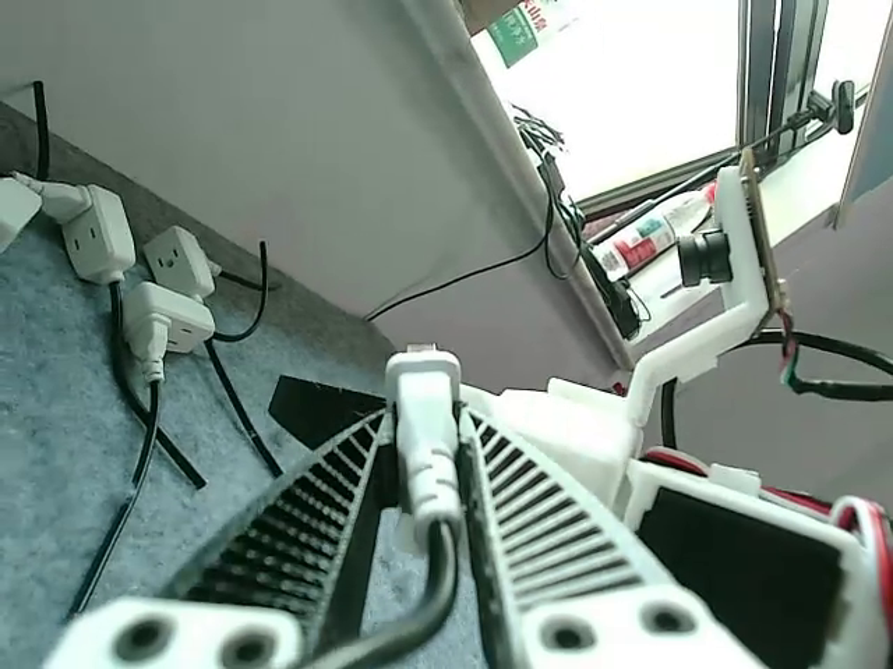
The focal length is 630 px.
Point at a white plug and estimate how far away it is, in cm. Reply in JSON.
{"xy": [162, 321], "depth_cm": 33.3}
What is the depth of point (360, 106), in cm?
56.1
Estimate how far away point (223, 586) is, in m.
0.083
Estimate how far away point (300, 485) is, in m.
0.105
